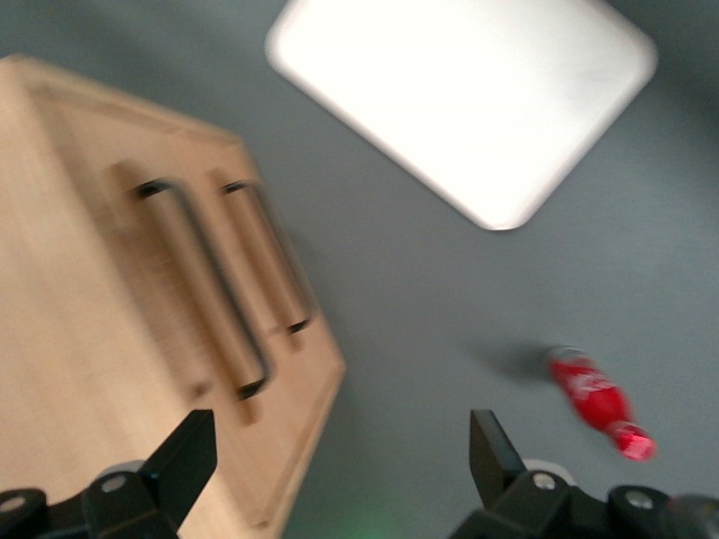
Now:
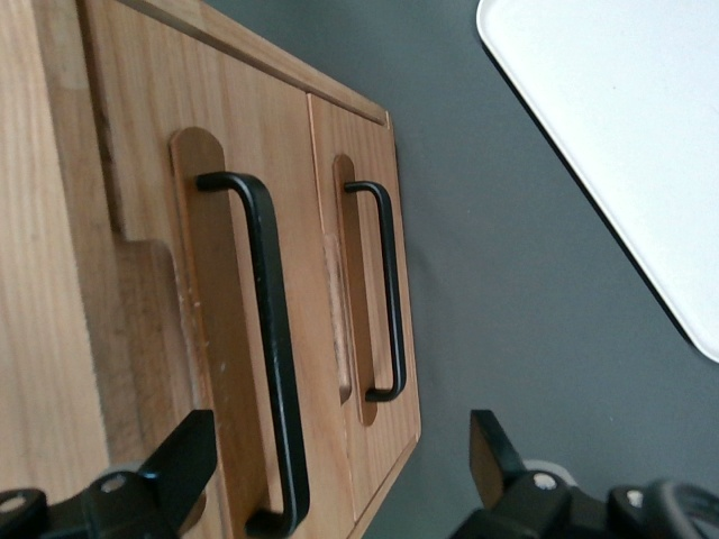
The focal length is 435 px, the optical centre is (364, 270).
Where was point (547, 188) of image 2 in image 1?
[366, 156]
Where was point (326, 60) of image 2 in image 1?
[175, 107]
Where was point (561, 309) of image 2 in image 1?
[404, 234]
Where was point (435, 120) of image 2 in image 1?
[274, 131]
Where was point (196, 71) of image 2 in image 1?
[114, 126]
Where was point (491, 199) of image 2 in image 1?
[332, 175]
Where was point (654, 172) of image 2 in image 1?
[425, 126]
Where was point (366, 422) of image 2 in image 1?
[297, 349]
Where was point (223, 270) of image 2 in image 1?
[172, 242]
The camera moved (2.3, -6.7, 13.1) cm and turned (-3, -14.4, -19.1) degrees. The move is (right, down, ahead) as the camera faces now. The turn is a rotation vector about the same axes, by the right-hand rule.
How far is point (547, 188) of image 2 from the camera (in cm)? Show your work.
In image 1: (366, 156)
Lens distortion: small
Without the rotation = (366, 156) rotated by (3, 14.4, 19.1) degrees = (521, 152)
Parallax in y = 152 − 188 = -36 px
Pixels from centre = 152 − 270 = -118 px
Depth = (focal length × move down − pixels from centre × move ahead) / parallax = (435 × (-6.7) − (-118) × 13.1) / (-36) = (-2914.5 − (-1545.8)) / (-36) = -1368.7 / (-36) = 38.0 cm
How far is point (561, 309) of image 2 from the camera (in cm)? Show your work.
In image 1: (404, 234)
Lens distortion: small
Without the rotation = (404, 234) rotated by (3, 14.4, 19.1) degrees = (532, 243)
Parallax in y = 243 − 309 = -66 px
Pixels from centre = 243 − 270 = -27 px
Depth = (focal length × move down − pixels from centre × move ahead) / parallax = (435 × (-6.7) − (-27) × 13.1) / (-66) = (-2914.5 − (-353.7)) / (-66) = -2560.8 / (-66) = 38.8 cm
